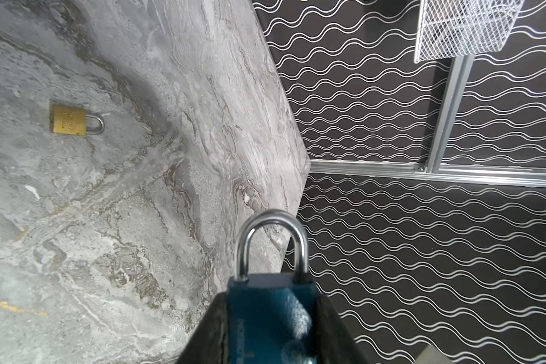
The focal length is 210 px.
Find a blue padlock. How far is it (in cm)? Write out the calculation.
Position in the image: (271, 300)
Opposite edges: (226, 296), (318, 293)
Apparent span = √((318 − 226)² + (296 − 293)²) = 92 px
True span ≈ 3.6 cm
Distance from the camera = focal length × true span ÷ apparent span = 210 × 3.6 ÷ 92 = 8.2 cm
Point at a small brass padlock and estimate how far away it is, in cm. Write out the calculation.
Position in the image: (71, 117)
Opposite edges: (76, 134), (79, 109)
Apparent span = √((79 − 76)² + (134 − 109)²) = 25 px
True span ≈ 2.4 cm
Distance from the camera = focal length × true span ÷ apparent span = 210 × 2.4 ÷ 25 = 20.2 cm
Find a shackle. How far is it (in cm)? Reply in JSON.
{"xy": [273, 216], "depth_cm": 8.9}
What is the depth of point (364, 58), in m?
0.513
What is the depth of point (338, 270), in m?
0.649
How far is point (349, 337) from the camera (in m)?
0.066
